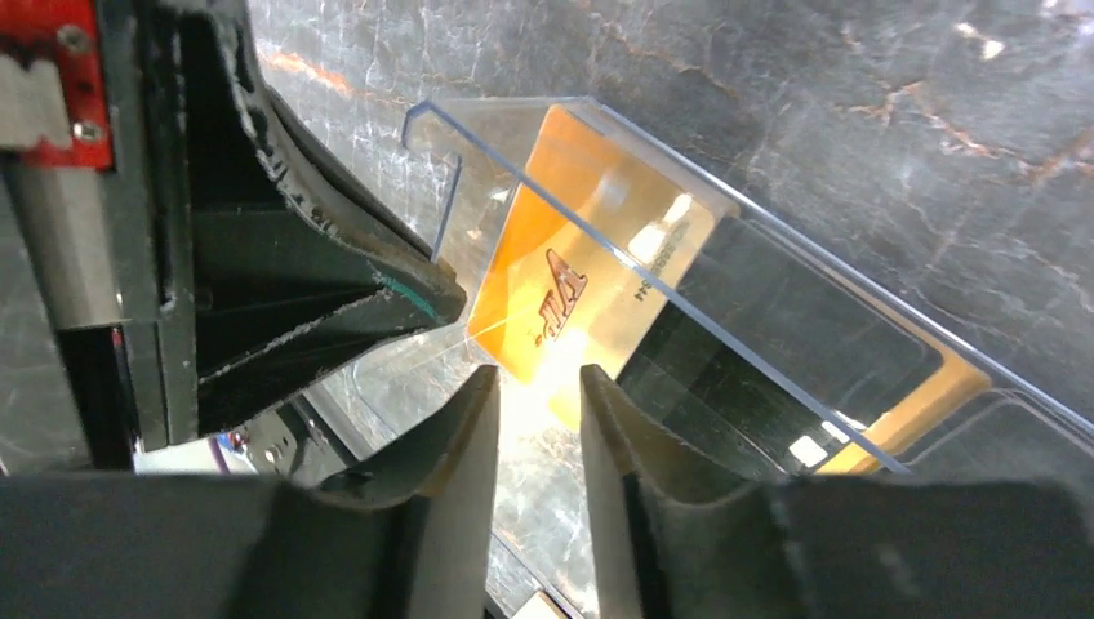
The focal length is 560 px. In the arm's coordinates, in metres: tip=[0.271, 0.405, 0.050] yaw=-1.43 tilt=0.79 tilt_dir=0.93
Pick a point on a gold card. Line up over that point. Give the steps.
Gold card: at (564, 312)
Going straight down, the gripper lands at: (588, 345)
Gap right in the image ≈ -0.008 m
Gap up in the image ≈ 0.009 m
Image right, in the arm's axes = (cos(yaw), sin(yaw)) = (cos(-1.43), sin(-1.43)) = (0.140, -0.990)
Image up, in the arm's axes = (-sin(yaw), cos(yaw)) = (0.990, 0.140)
Move = gap right * image right + gap up * image up = -0.008 * (0.140, -0.990) + 0.009 * (0.990, 0.140) = (0.008, 0.009) m
Target = tip + move = (0.271, 0.405) + (0.008, 0.009) = (0.279, 0.414) m
Length of the move = sqrt(0.008^2 + 0.009^2) = 0.012 m
Lined up already (within 0.02 m)? 0.012 < 0.02, so yes
